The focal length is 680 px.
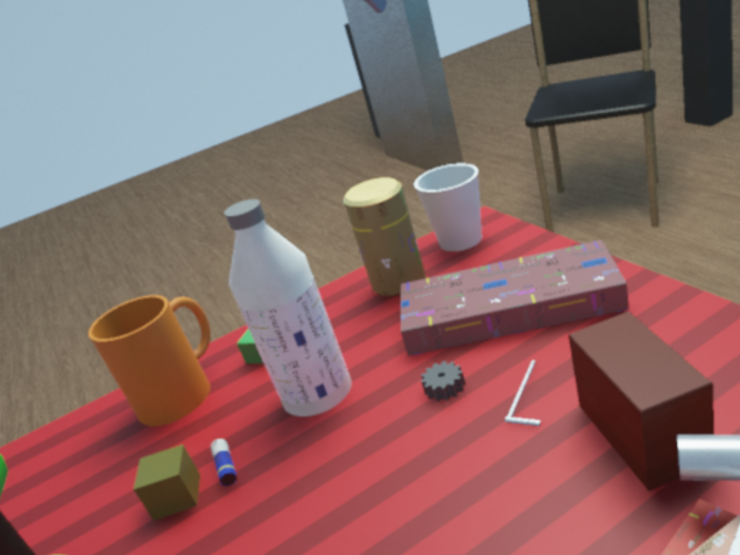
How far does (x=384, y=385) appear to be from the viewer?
0.638 meters

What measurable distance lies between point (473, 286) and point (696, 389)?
0.969 ft

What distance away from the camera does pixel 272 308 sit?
575mm

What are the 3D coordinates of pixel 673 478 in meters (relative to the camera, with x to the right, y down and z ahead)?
(0.209, 0.139, 0.448)

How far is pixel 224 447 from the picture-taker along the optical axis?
1.990 ft

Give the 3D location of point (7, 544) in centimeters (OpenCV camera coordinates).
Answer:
(-23.3, 17.3, 45.9)

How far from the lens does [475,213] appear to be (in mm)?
811

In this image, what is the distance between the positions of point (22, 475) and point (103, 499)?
0.121 metres

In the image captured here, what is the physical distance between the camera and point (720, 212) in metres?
2.326

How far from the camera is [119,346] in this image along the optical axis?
0.641 m

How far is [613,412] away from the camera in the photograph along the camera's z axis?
46.4 cm

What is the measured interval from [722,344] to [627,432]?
168mm

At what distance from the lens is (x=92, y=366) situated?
2.630m

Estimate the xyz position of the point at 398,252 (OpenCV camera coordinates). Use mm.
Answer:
(33, -27, 747)

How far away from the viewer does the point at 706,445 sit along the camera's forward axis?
382 mm
